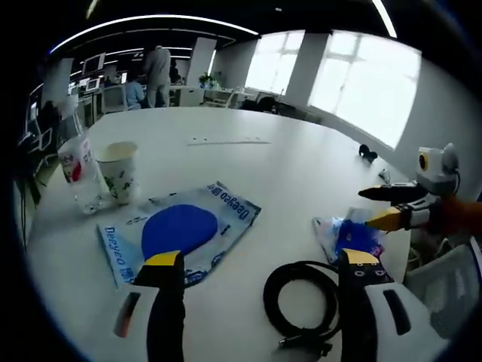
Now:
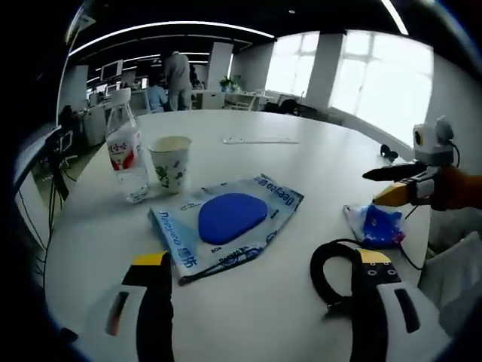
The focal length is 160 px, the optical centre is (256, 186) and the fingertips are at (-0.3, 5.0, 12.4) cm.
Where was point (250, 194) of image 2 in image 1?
[200, 206]
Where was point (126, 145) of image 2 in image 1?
[73, 157]
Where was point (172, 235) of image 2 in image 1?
[116, 253]
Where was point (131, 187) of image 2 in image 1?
[83, 198]
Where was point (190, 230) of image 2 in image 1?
[134, 248]
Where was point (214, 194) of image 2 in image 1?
[161, 206]
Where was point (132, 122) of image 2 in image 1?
[79, 132]
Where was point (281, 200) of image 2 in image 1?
[234, 212]
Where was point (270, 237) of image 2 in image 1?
[216, 260]
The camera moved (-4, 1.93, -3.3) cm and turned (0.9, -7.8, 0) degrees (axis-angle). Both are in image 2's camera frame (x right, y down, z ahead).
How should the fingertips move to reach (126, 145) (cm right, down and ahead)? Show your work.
In image 1: (73, 157)
Lens distortion: too large to triangulate
Depth by eye ≈ 15.7 cm
Right of the camera ≈ -17.7 cm
Down from the camera ≈ -5.4 cm
Offset = (right, down, depth) - fingertips = (-17.7, -5.4, 15.7) - (-0.3, 5.0, 12.4) = (-17.4, -10.4, 3.3) cm
Is that point where the fingertips would close? no
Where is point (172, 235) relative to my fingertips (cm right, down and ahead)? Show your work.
In image 1: (116, 253)
Lens distortion: too large to triangulate
Depth by eye ≈ 16.7 cm
Right of the camera ≈ -10.1 cm
Down from the camera ≈ 5.9 cm
Offset = (right, down, depth) - fingertips = (-10.1, 5.9, 16.7) - (-0.3, 5.0, 12.4) = (-9.8, 0.9, 4.3) cm
Is that point where the fingertips would close? no
